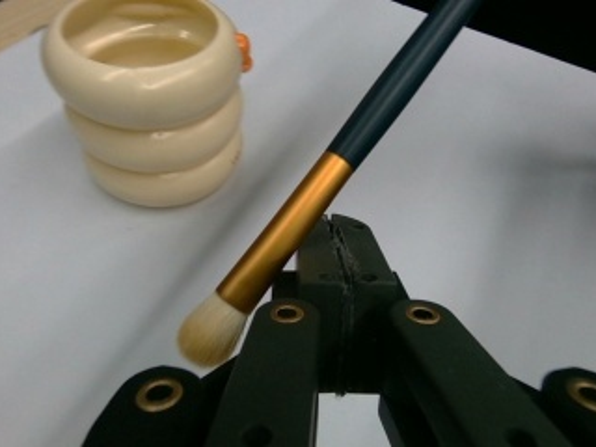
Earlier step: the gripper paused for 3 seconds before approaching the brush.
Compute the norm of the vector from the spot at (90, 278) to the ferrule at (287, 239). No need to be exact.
18 centimeters
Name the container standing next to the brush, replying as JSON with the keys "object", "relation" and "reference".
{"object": "cream cup", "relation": "next to", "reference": "brush"}
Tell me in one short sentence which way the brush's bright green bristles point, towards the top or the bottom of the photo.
The bristles aren't bright green but pale cream, and they point towards the bottom.
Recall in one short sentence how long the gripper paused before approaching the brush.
The gripper paused for 3 seconds.
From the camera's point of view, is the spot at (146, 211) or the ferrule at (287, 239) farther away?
the spot at (146, 211)
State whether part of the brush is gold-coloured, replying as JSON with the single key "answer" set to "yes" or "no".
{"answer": "yes"}
